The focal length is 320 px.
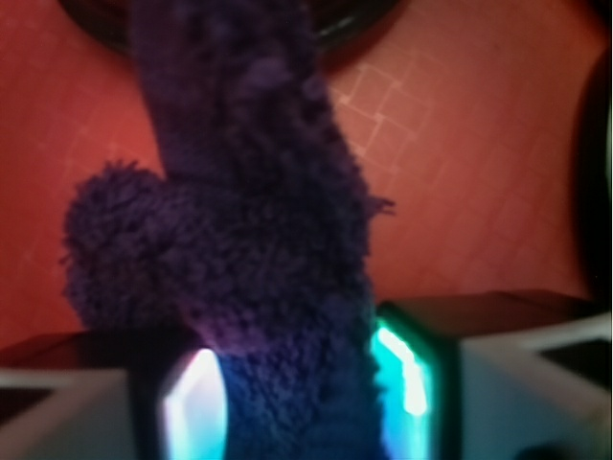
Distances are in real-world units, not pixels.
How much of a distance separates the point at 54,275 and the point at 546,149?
0.385 ft

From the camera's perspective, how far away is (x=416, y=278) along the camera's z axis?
70 millimetres

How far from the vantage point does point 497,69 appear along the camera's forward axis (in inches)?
2.70

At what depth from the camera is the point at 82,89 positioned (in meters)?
0.07

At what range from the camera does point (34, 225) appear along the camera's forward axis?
2.69 inches

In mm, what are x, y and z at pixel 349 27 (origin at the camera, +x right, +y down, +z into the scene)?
(12, -42, 61)

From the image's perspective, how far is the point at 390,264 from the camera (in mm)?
70

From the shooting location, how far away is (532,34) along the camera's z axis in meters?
0.07

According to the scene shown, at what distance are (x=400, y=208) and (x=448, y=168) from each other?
14mm

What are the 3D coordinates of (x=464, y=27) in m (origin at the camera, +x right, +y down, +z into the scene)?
(0.040, -0.048, 0.068)

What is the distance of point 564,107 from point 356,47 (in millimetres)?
52

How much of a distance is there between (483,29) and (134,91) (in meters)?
0.08

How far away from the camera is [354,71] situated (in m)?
0.07

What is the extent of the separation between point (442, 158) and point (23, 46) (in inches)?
4.02

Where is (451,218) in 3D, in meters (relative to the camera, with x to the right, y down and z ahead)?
(0.036, -0.004, 0.070)

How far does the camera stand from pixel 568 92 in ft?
0.23

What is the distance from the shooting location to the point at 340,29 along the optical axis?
2.40 inches

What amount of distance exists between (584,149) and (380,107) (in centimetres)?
5.0
